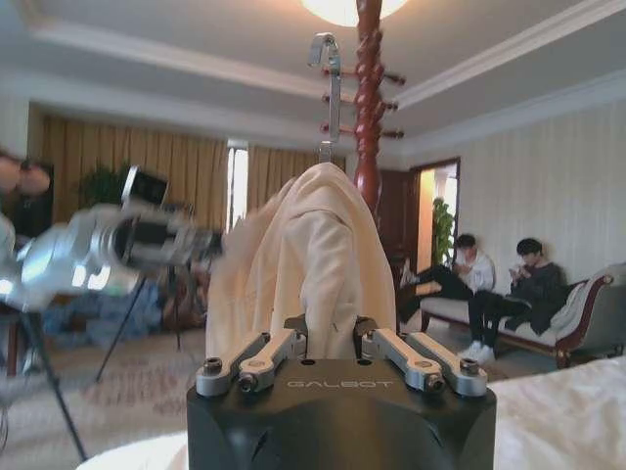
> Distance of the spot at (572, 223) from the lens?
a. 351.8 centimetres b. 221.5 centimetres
a
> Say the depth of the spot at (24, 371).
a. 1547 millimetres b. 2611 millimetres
b
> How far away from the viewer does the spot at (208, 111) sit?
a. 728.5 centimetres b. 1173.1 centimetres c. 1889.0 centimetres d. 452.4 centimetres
d
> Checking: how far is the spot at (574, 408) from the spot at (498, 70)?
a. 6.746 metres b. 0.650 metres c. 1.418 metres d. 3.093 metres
d
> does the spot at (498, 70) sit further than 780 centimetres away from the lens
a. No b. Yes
a
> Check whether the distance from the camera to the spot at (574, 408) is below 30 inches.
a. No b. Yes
a
